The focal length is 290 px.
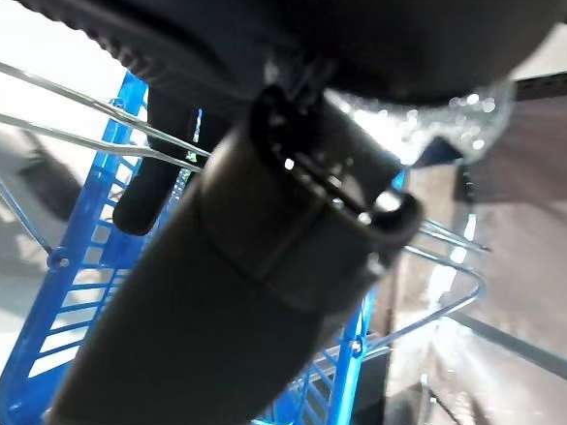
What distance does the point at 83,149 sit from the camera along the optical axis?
451 mm

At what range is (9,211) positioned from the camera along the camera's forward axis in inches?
16.31

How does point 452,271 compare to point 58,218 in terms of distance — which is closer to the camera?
point 58,218

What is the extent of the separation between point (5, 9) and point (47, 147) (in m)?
0.188

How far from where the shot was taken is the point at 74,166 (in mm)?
448

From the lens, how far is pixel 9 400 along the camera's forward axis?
16.6 centimetres

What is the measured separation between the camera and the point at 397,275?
649 mm

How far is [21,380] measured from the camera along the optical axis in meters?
0.174

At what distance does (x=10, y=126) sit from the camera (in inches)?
16.03

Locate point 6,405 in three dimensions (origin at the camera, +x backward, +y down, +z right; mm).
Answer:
(-165, 118, -171)

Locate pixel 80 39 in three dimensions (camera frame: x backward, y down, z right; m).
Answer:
(-0.435, -0.256, -0.300)

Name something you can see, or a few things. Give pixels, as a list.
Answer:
- blue wall (74, 242)

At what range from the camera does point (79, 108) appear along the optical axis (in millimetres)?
444

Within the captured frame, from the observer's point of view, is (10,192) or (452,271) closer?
(10,192)

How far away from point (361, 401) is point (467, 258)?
0.421m

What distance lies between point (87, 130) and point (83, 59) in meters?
0.103

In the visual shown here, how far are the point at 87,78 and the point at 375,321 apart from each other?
753 mm

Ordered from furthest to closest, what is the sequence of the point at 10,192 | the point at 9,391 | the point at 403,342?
the point at 403,342
the point at 10,192
the point at 9,391
